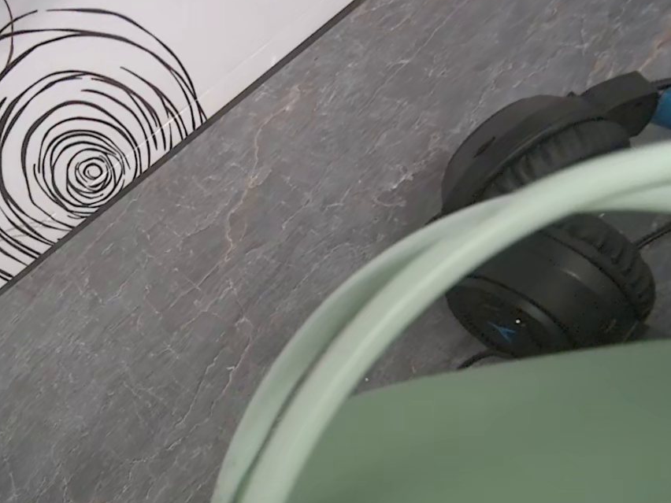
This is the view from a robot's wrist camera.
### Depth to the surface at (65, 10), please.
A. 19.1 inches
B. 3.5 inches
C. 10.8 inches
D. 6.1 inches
A

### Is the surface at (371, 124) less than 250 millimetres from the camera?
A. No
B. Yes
A

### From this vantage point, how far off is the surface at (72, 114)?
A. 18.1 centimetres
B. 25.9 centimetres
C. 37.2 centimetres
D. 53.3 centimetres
D

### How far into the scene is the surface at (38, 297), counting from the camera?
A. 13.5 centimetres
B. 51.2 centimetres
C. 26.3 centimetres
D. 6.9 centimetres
B

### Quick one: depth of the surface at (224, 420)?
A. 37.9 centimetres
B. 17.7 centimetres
A

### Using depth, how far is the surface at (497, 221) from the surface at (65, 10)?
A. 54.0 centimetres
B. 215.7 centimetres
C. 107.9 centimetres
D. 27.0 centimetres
A

